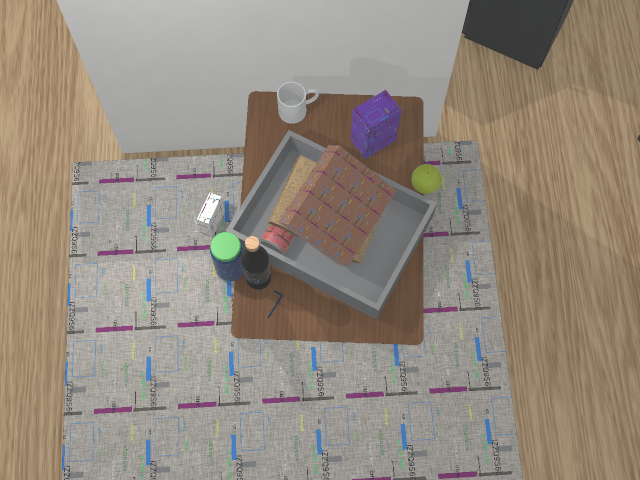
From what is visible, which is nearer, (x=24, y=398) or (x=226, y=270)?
(x=226, y=270)

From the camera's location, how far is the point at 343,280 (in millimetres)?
2257

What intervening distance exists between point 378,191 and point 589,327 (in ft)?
3.544

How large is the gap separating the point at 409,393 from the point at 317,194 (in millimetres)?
495

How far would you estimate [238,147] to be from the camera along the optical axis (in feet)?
10.299

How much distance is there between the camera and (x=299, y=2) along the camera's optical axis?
2.414 metres

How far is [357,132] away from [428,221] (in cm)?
27.5

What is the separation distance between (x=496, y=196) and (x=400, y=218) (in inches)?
33.63

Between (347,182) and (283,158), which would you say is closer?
(347,182)

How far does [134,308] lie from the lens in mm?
2236

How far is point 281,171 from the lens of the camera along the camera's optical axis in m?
2.358

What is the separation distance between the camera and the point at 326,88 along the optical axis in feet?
9.256

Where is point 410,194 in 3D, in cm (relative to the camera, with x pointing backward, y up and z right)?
(-225.8, 10.7, 21.3)

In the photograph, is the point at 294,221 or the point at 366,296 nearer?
the point at 294,221

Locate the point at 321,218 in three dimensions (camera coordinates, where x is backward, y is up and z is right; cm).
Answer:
(-213.1, 4.8, 0.3)

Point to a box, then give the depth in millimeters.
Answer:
(338, 205), 2144 millimeters

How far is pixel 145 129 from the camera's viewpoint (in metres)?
2.988

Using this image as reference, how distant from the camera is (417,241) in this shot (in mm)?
2245
